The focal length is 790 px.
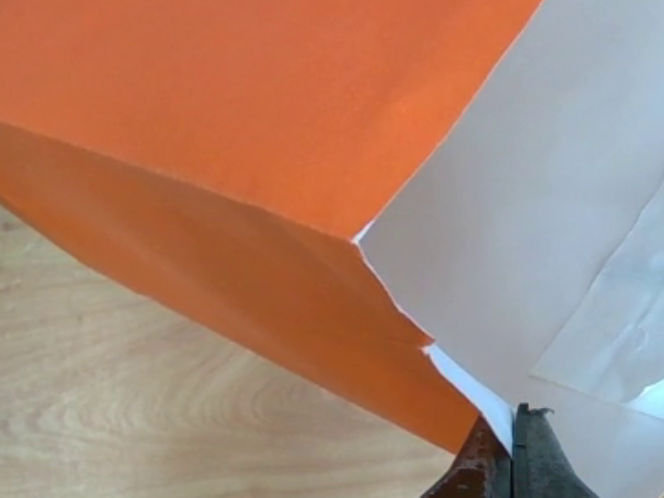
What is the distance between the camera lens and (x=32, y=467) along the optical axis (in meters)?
0.36

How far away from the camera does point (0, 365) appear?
1.174ft

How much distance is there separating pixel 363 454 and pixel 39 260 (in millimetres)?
162

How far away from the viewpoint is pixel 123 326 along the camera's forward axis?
1.202 ft

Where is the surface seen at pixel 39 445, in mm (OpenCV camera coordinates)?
(-119, 83, 358)

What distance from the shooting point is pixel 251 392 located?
14.69 inches

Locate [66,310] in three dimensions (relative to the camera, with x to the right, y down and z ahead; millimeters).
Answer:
(-107, 27, 364)

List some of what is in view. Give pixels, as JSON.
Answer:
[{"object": "orange bag", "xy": [207, 86]}]

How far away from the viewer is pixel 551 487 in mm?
97

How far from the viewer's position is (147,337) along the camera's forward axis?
0.37m

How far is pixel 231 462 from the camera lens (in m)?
0.37

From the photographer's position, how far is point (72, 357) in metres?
0.36
